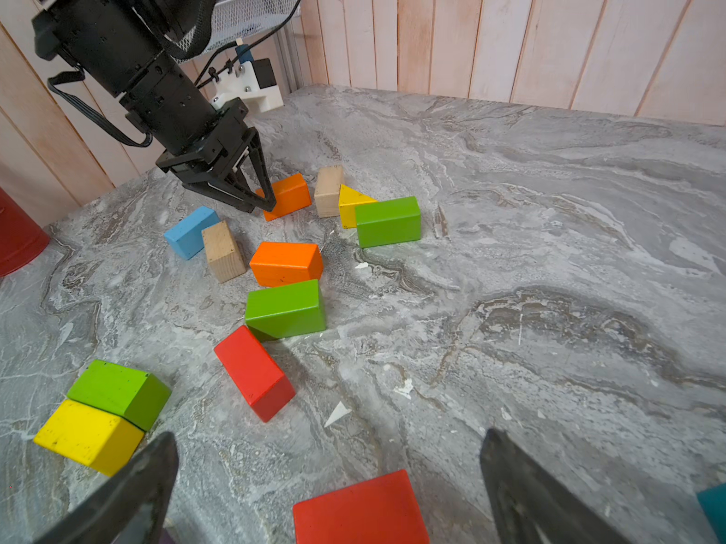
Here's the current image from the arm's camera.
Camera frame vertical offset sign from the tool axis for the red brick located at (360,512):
Down.
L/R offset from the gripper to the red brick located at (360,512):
1.3 centimetres to the right.
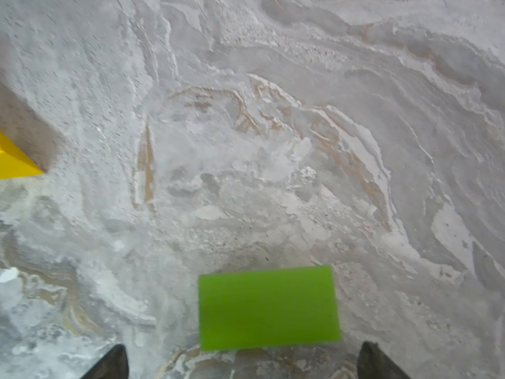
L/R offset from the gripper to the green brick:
1.0 centimetres to the right.
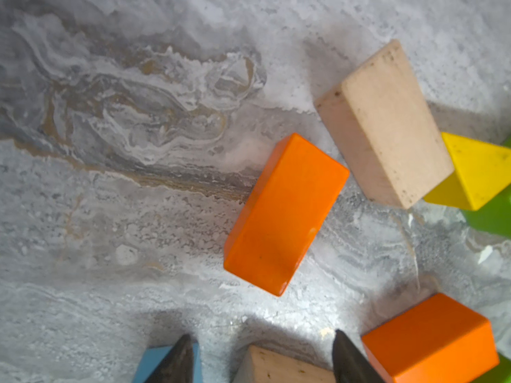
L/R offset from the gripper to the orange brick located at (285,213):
0.9 centimetres to the right.
